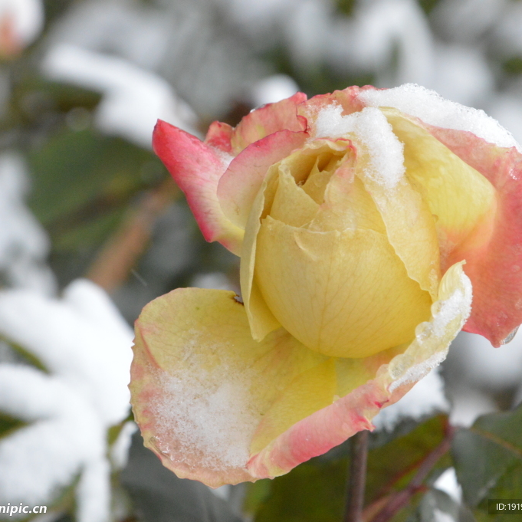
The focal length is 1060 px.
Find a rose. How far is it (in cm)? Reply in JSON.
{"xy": [338, 273], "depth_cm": 16.6}
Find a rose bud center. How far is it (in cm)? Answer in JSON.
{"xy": [333, 257], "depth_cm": 16.5}
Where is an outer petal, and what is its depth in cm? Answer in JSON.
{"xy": [264, 385], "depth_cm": 17.8}
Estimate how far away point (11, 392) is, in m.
0.248
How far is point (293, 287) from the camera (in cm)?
16.9
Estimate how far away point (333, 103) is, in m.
0.171
